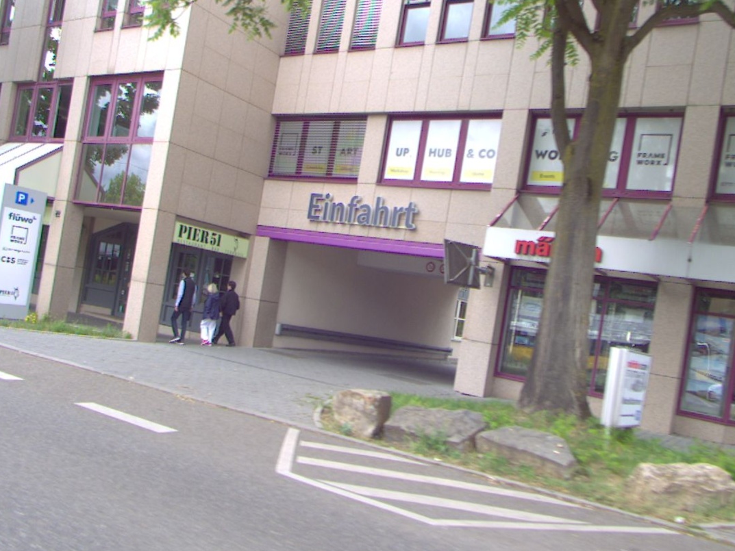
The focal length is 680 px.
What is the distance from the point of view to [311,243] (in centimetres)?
1773

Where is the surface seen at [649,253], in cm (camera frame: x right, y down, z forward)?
(493, -37, 1179)

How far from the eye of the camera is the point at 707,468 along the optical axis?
661cm

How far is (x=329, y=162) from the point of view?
58.6ft

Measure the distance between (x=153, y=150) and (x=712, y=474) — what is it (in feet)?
45.7

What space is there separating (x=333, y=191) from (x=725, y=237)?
9.17m

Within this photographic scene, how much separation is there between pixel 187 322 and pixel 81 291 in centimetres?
796

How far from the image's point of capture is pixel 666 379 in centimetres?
1241

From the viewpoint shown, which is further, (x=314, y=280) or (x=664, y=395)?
(x=314, y=280)

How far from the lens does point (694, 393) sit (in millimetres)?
12519

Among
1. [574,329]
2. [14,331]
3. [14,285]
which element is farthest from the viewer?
[14,285]

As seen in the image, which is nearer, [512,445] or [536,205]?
[512,445]

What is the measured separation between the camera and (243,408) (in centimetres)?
864

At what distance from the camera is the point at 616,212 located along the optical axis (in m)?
13.5

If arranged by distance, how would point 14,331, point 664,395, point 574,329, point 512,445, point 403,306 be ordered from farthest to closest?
point 403,306 > point 14,331 > point 664,395 > point 574,329 > point 512,445

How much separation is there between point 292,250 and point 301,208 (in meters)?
1.79

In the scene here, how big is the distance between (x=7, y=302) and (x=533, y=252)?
38.7ft

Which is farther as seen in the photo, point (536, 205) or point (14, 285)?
point (14, 285)

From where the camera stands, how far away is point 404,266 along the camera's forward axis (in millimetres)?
21133

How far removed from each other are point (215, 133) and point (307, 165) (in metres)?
2.52

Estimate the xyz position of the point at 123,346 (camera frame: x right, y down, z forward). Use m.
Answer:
(-5.21, 1.45, 14.50)

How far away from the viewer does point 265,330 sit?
61.7 feet

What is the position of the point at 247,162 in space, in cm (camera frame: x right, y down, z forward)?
(-320, -290, 1829)
